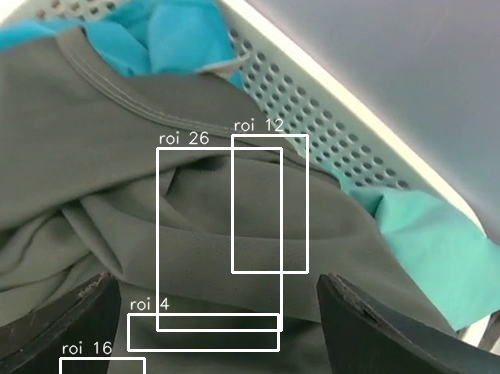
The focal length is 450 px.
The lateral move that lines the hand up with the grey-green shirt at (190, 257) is 1 centimetre left.
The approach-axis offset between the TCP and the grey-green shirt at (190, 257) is 3 centimetres.
